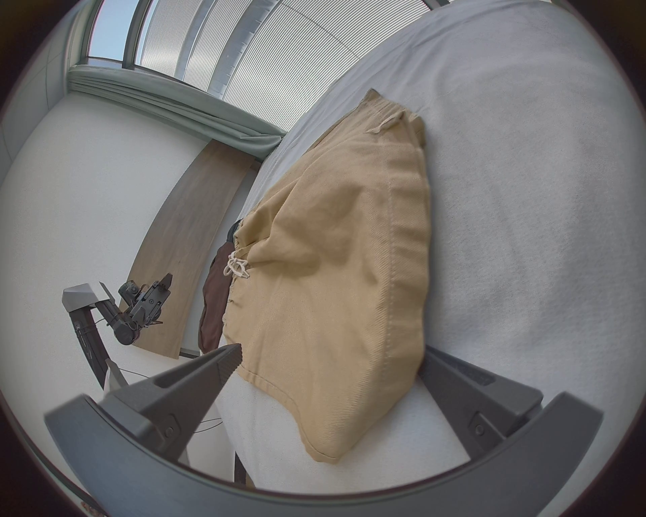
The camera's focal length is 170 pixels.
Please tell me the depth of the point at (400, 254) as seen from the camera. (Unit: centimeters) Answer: 7.3 centimeters
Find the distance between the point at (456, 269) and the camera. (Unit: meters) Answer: 0.074 meters
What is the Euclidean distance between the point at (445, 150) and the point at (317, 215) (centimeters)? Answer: 10.5 centimeters
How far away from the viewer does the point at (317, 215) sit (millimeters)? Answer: 117 millimeters
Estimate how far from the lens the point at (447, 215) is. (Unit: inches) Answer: 3.4 inches
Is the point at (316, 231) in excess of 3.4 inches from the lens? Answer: yes
